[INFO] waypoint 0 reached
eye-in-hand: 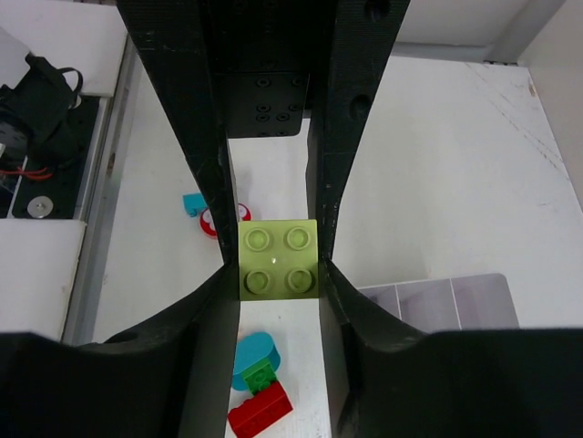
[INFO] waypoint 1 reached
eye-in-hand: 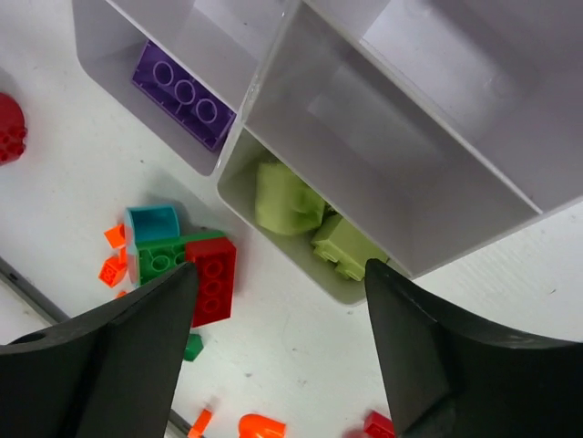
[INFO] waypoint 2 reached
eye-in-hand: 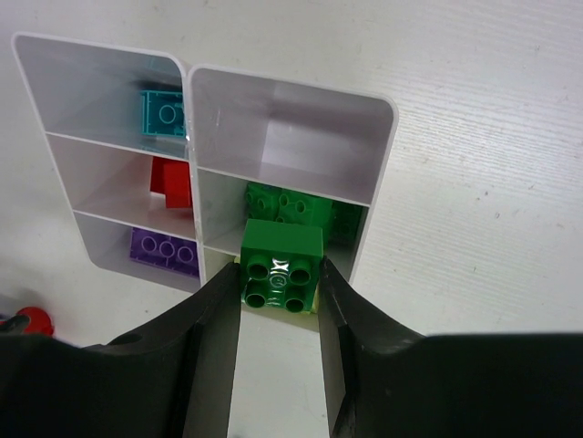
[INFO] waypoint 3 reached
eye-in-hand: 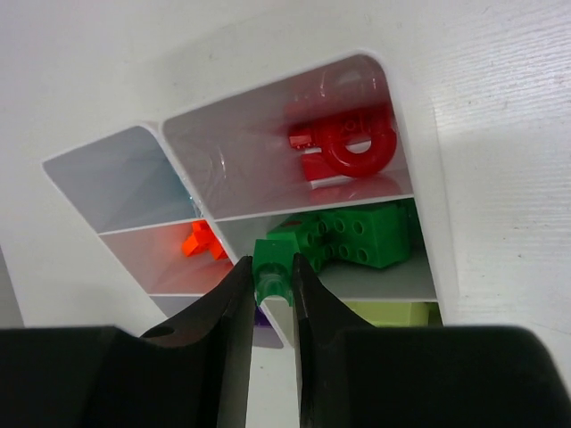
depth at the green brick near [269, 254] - 14 centimeters
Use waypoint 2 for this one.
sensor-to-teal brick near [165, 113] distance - 27 centimeters
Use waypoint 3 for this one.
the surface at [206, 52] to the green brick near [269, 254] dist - 21 centimeters
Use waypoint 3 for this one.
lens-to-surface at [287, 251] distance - 14 centimeters
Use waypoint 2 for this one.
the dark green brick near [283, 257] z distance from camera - 14 centimeters
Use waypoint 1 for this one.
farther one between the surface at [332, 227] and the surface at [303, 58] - the surface at [332, 227]
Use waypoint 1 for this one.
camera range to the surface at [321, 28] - 13 centimeters
